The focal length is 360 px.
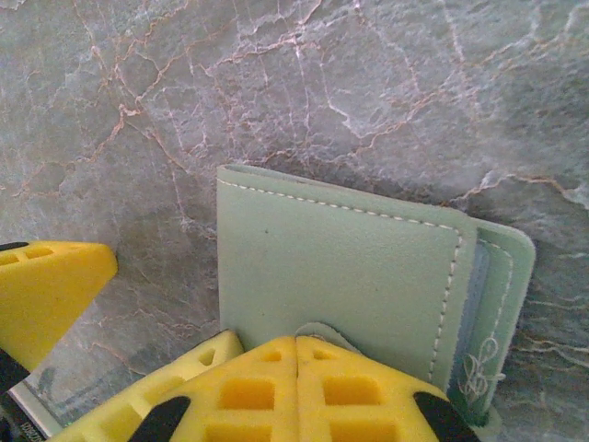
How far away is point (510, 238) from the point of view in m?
0.070

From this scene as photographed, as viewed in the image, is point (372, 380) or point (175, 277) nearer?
point (372, 380)

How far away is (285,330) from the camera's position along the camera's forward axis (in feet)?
0.331

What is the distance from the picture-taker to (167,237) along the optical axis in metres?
0.145

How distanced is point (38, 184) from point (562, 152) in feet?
0.807

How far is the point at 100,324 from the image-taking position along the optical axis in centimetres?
19.9

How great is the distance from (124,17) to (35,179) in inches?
5.08

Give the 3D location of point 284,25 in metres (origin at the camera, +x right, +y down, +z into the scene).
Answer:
(-0.004, -0.051, 0.095)

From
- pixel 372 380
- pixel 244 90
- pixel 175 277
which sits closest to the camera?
pixel 372 380

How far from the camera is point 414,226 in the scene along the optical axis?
0.244ft

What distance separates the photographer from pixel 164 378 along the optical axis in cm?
9.3

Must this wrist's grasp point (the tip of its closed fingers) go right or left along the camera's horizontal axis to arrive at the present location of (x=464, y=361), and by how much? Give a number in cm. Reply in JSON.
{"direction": "right", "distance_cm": 3.7}

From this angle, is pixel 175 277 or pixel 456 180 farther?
pixel 175 277

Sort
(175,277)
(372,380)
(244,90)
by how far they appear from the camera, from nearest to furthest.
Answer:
(372,380), (244,90), (175,277)

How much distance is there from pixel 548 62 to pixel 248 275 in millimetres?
85

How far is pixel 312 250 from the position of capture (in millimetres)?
88

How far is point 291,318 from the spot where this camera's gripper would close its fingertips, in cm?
1.0

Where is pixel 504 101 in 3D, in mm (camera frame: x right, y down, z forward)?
(41, -23, 70)

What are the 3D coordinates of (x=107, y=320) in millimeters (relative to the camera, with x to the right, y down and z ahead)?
(-104, 56, 194)

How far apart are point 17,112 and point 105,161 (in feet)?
0.302

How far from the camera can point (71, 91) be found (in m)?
0.165

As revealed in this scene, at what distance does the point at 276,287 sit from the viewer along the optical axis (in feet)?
0.324

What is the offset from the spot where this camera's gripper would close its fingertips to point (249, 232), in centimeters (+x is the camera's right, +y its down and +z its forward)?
(-1.4, -3.1, 0.5)

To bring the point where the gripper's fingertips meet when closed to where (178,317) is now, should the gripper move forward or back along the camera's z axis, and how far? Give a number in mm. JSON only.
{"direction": "forward", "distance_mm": 60}

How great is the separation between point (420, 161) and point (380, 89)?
0.019m

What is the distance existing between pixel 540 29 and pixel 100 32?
5.91 inches

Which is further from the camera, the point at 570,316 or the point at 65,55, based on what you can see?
the point at 65,55
